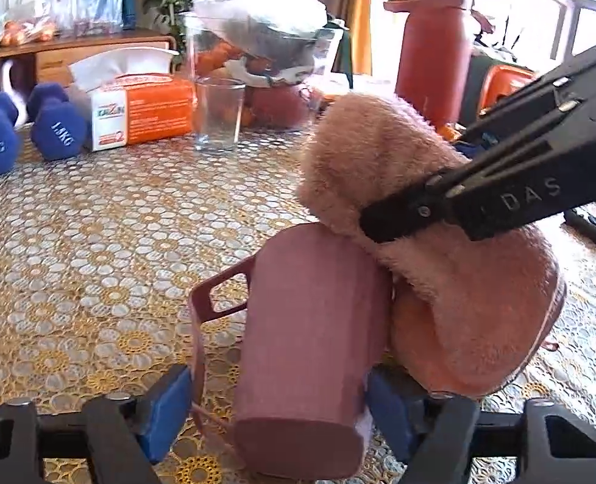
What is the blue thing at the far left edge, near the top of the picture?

A blue dumbbell.

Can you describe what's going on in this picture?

On a table with a flower-patterned cover, a black gripper holds a fluffy pink cloth-like item beside a pinkish cup lying between another gripper's jaws, with dumbbells, a pack of tissues and a glass behind.

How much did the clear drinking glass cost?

I can't tell that from a photo.

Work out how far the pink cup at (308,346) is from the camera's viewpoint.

about 0.169 metres

